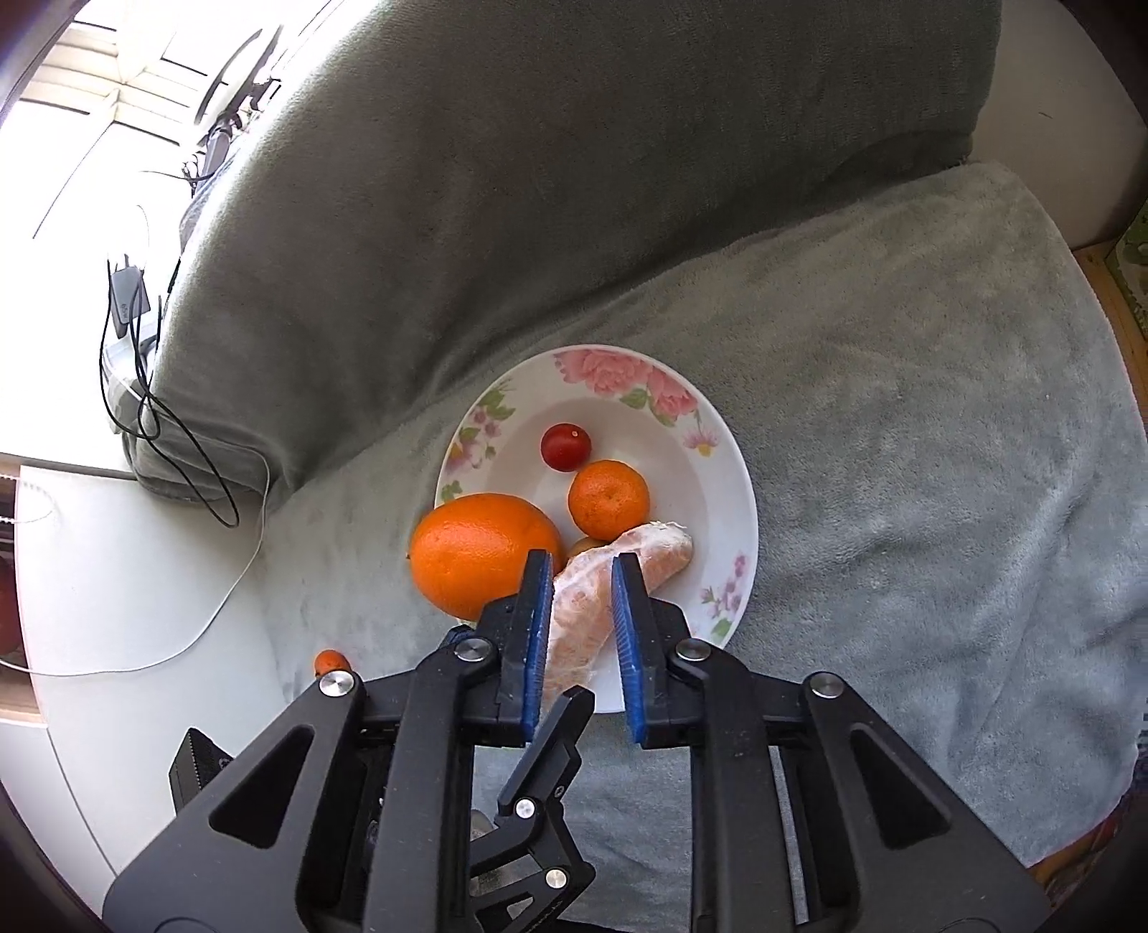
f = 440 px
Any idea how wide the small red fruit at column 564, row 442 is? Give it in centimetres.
2.5 cm
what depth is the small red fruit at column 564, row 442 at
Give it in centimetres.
21.6 cm
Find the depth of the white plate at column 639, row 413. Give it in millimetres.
203 mm
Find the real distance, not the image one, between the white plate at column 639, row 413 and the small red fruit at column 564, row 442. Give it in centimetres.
4.0 cm
